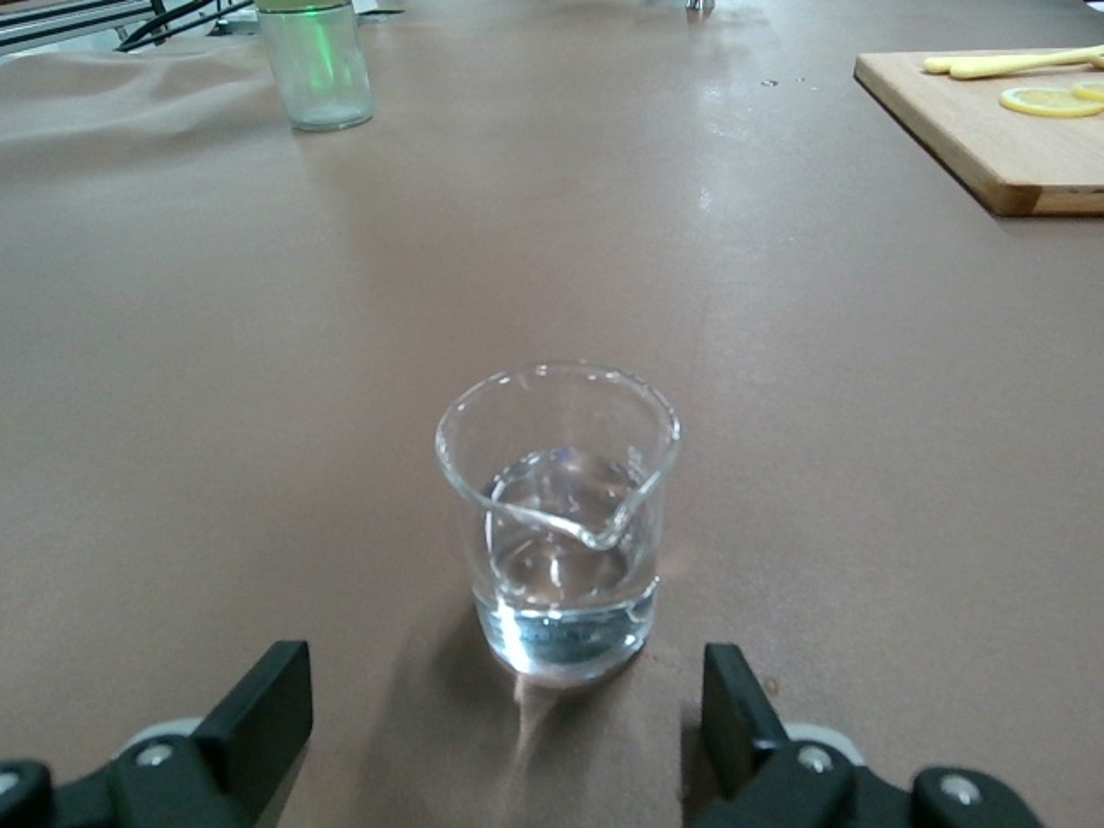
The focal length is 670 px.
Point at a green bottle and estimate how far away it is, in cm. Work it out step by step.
Location: (316, 61)
Endpoints: (273, 70), (361, 52)
Apparent size = √((361 − 273)² + (70 − 52)²) = 90 px
Real size ≈ 6.9 cm
Depth = focal length × real size ÷ apparent size = 670 × 6.9 ÷ 90 = 51.4 cm
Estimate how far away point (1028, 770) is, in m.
0.134
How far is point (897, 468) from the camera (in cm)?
20.4
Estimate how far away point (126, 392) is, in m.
0.256
